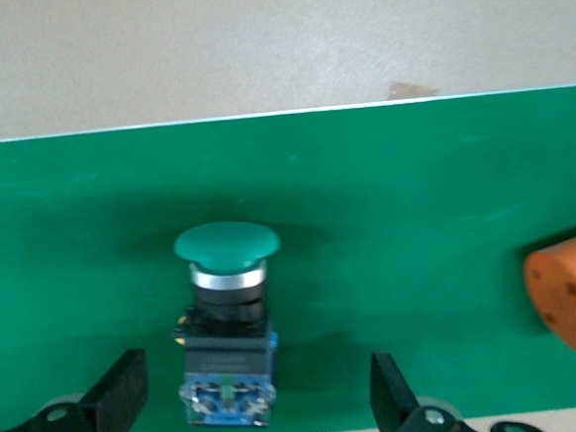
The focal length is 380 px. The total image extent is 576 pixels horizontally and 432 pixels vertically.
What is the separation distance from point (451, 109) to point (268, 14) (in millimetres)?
118

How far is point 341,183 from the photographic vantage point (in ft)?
0.52

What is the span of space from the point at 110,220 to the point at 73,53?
0.385ft

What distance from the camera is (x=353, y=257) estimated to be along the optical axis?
0.535 feet

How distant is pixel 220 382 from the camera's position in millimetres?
137

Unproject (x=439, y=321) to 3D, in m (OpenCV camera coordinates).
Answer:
(0.068, 0.047, 0.169)

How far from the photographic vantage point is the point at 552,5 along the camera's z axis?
213 mm

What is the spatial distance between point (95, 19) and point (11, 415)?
0.20 meters

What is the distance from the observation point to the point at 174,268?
163 mm

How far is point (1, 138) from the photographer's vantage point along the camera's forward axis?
8.72 inches

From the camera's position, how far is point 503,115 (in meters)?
0.15

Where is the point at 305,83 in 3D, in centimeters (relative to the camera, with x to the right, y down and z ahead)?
(1.0, -7.5, 21.9)

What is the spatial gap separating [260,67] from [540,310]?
18.5 cm

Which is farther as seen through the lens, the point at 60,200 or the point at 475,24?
the point at 475,24

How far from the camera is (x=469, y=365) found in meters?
0.17

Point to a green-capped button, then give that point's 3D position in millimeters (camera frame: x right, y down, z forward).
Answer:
(227, 320), at (-22, 38, 140)

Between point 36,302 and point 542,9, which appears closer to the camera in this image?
point 36,302

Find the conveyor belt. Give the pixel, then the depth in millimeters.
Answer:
(414, 281), 166 millimeters
